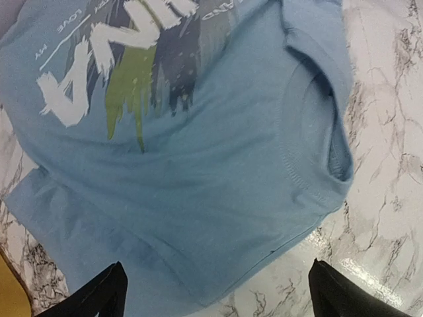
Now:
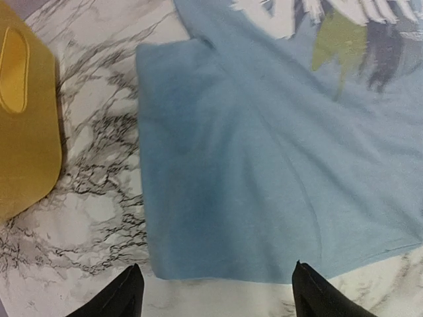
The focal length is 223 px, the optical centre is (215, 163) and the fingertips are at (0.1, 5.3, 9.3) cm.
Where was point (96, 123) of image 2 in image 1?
[27, 256]
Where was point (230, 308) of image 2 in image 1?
out of view
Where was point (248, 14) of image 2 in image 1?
[54, 113]
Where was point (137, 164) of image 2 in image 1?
[62, 274]
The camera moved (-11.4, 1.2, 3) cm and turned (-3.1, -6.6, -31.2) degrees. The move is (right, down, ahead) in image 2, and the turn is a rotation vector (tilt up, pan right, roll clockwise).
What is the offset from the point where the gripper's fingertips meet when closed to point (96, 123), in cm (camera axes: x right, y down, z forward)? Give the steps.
Same point in image 1: (27, 256)
Lens distortion: too large to triangulate
Estimated depth ≈ 18.2 cm
Right of the camera ≈ -10.9 cm
Down from the camera ≈ -3.6 cm
Offset = (right, down, depth) - fingertips = (-10.9, -3.6, 18.2) - (0.1, 5.3, 9.3) = (-11.0, -8.9, 8.9) cm
If I closed now, would that point be between the fingertips? no
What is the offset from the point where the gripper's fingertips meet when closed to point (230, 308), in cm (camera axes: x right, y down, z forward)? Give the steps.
Same point in image 1: out of view, so can't triangulate
Estimated depth ≈ 15.2 cm
Right of the camera ≈ 1.2 cm
Down from the camera ≈ 11.6 cm
Offset = (right, down, depth) - fingertips = (1.2, 11.6, 15.2) - (0.1, 5.3, 9.3) = (1.1, 6.3, 5.9) cm
If I closed now, would that point be between the fingertips? no
